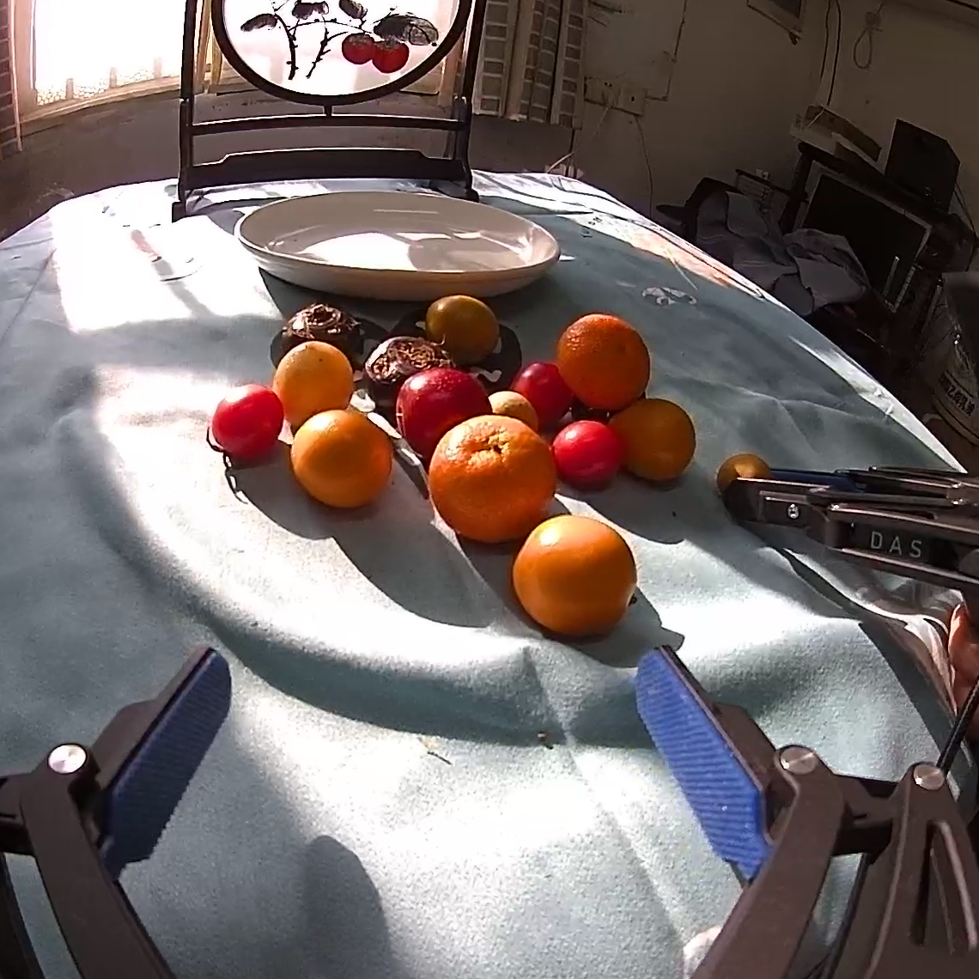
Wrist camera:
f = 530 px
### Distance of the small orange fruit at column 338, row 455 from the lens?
About 18.4 centimeters.

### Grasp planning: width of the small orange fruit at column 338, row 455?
3.7 centimeters or so.

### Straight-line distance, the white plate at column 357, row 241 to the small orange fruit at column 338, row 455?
Estimated: 31.3 centimeters.

